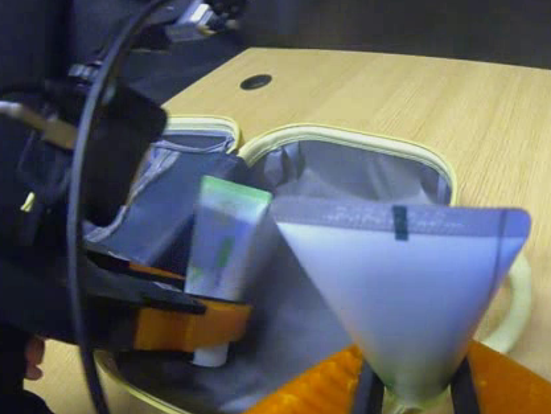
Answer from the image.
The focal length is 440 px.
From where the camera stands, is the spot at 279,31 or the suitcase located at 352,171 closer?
The closer one is the suitcase located at 352,171.

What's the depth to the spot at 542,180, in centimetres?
Approximately 36.9 centimetres.

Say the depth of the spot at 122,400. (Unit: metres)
Its depth is about 0.328 metres.

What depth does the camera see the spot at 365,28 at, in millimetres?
Estimated at 634 millimetres.

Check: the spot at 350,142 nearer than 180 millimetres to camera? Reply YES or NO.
NO

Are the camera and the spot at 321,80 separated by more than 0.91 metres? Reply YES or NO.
NO

